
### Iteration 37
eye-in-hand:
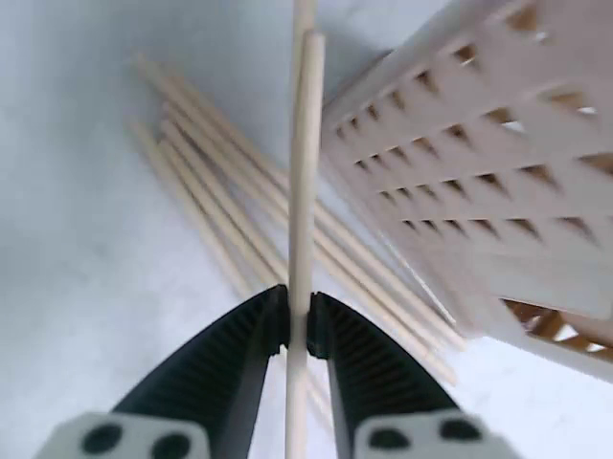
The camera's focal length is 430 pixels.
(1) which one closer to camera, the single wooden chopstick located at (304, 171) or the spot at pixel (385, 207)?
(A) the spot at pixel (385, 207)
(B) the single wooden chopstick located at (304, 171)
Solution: B
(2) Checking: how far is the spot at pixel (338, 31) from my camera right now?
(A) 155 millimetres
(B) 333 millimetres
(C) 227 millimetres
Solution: C
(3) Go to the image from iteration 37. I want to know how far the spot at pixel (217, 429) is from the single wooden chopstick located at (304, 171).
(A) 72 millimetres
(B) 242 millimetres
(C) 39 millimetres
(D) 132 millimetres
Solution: A
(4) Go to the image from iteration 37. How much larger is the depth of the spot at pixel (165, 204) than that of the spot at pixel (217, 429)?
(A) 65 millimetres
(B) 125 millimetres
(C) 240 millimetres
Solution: B

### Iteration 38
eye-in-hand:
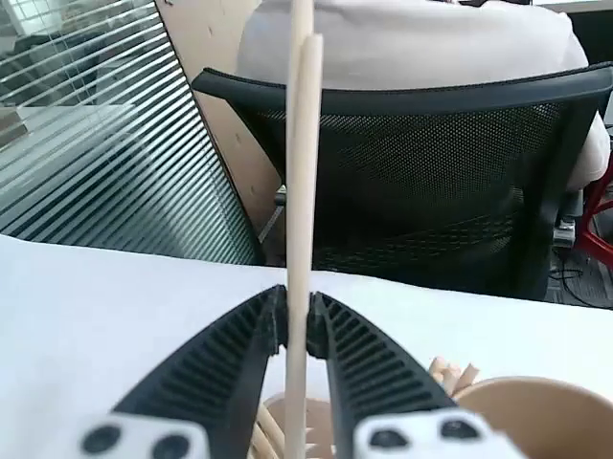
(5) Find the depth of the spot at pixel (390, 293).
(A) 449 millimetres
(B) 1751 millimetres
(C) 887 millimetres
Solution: A
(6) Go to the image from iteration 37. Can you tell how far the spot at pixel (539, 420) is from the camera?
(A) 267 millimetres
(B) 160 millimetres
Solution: A

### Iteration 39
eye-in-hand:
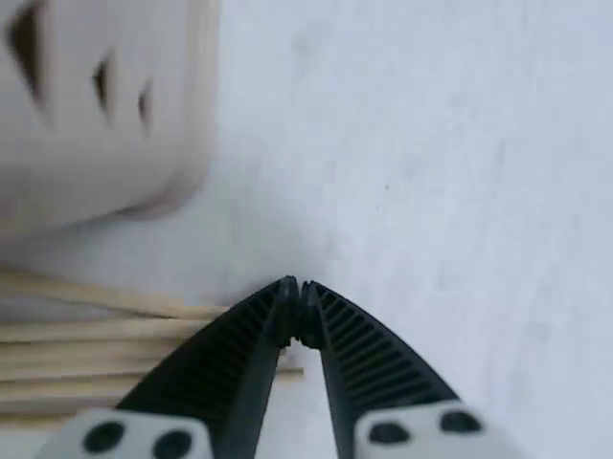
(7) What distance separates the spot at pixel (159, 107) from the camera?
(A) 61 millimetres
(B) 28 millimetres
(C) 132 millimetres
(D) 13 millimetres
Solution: C
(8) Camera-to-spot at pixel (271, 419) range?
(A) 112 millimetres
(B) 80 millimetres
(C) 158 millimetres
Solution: C
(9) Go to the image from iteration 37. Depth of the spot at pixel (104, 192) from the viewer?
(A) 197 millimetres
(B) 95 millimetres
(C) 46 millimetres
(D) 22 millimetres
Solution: A
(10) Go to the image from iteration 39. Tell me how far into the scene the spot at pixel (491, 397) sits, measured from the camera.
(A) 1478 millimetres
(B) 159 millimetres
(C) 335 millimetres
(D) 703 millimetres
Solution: B

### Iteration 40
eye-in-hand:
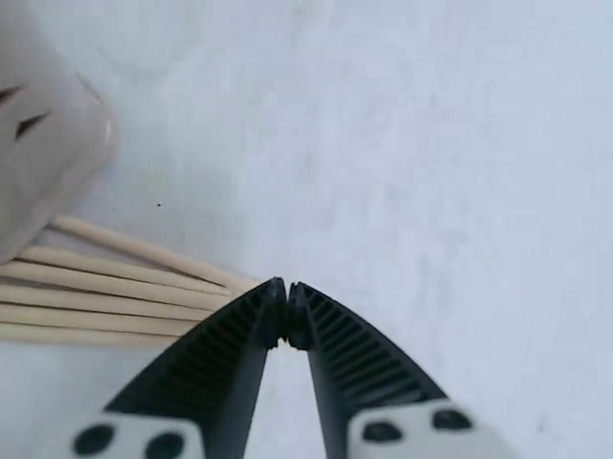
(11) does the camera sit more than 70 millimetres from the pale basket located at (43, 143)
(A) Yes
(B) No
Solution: A

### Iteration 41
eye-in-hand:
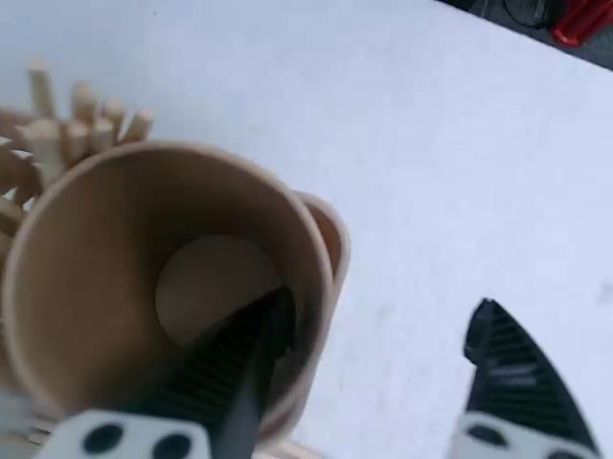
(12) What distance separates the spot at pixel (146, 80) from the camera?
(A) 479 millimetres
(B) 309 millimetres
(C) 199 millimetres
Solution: B
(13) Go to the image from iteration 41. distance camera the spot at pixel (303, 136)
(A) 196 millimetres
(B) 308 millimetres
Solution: B
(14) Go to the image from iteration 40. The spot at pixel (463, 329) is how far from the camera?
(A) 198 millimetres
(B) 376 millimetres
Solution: A
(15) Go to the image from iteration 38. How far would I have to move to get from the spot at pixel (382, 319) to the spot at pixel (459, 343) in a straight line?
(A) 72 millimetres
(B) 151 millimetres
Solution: A
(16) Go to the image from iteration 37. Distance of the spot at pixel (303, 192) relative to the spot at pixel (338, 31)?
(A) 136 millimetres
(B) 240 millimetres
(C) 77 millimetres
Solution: A
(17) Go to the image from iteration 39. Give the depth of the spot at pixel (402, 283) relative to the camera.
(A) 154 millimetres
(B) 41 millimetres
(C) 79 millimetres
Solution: A
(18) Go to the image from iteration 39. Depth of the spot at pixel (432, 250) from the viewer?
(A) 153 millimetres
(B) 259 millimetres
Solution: A
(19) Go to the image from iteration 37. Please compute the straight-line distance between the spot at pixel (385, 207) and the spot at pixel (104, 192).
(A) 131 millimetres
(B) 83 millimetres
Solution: A
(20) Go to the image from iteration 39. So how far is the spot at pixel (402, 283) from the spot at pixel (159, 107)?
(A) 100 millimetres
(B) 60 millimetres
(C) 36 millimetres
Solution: A
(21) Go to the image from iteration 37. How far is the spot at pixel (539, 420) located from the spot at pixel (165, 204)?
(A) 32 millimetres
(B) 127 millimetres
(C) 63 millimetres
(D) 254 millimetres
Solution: D
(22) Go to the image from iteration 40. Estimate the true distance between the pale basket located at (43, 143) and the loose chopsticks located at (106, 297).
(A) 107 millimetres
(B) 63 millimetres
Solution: B
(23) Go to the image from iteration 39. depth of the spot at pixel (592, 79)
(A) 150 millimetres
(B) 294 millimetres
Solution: A
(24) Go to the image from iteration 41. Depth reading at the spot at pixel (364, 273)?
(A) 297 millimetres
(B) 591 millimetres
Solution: A
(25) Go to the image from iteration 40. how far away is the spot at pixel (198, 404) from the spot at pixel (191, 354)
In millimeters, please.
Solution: 17 millimetres
